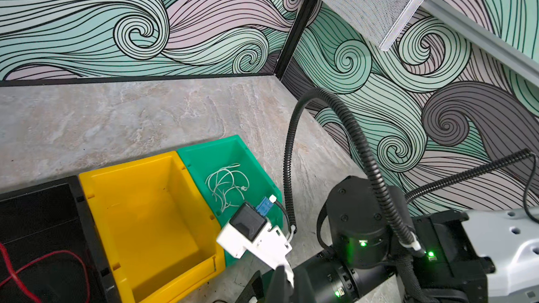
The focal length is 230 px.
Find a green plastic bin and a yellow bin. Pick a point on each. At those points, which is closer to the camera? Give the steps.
Green plastic bin: pixel (214, 154), depth ≈ 43.3 cm
Yellow bin: pixel (155, 220), depth ≈ 36.1 cm
Depths: 36.1 < 43.3
Closer: yellow bin
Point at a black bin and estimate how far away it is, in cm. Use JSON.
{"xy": [38, 219], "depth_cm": 28.1}
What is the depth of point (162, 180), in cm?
38.6
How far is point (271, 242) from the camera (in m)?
0.23
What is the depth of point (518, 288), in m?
0.18
